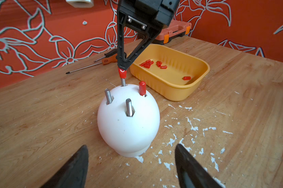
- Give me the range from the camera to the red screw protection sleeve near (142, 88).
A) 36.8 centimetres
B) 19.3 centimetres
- B
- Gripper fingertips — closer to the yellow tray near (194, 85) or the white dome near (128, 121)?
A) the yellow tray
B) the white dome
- B
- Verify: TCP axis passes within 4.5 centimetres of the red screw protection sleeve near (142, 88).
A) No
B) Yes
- B
